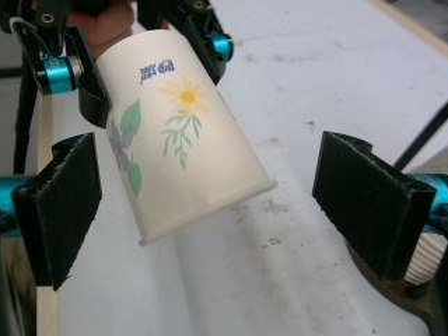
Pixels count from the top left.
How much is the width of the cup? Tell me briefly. 5.2 cm
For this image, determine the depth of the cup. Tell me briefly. Maybe 11.6 cm.
